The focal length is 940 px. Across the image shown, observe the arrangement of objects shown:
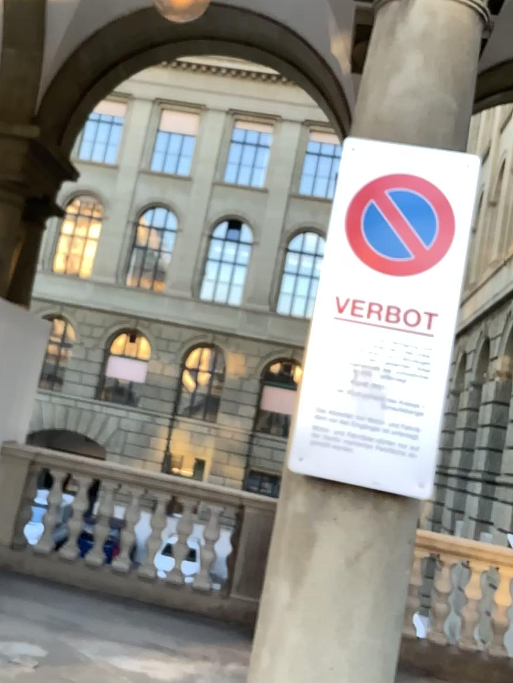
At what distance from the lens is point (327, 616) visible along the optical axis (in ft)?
8.87

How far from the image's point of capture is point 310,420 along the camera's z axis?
275cm

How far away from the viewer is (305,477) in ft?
9.04

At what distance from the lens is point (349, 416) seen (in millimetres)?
2721

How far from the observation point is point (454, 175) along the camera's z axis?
2.79 metres

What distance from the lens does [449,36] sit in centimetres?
295

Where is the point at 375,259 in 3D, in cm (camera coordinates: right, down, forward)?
(35, -24, 275)

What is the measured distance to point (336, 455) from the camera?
2.71 meters

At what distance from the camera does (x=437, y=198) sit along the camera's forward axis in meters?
2.77

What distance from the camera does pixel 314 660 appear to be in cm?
270
